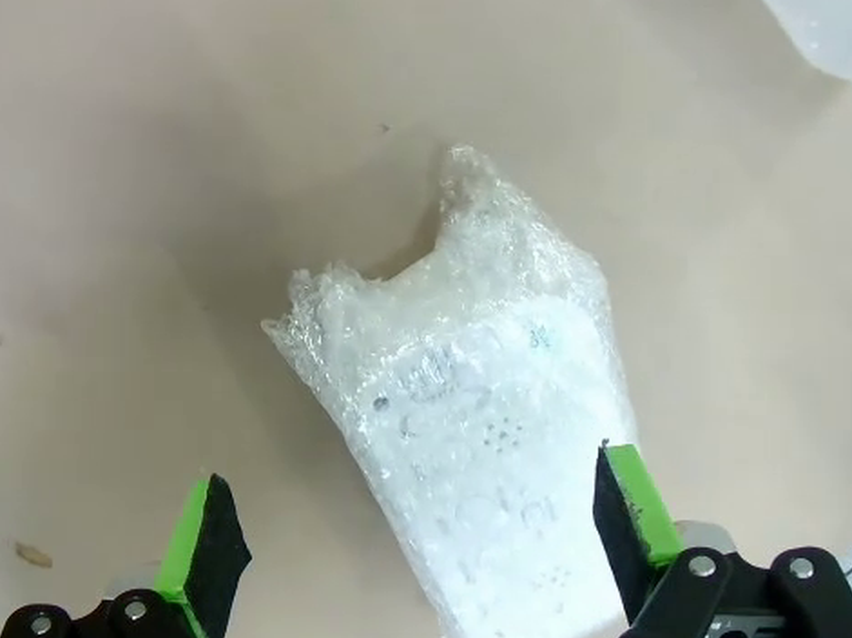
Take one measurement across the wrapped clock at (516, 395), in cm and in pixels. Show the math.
Real size ≈ 7.9 cm
Edges: (367, 481), (614, 339)
Apparent size = √((614 - 367)² + (481 - 339)²) = 285 px
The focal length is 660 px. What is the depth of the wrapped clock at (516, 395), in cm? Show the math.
Distance from the camera = focal length × real size / apparent size = 660 × 7.9 / 285 = 18.3 cm
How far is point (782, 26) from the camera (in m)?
0.201
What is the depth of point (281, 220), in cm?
20.3
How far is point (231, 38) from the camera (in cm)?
18.3
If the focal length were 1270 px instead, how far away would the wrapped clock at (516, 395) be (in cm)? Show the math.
Distance from the camera = focal length × real size / apparent size = 1270 × 7.9 / 285 = 35.2 cm
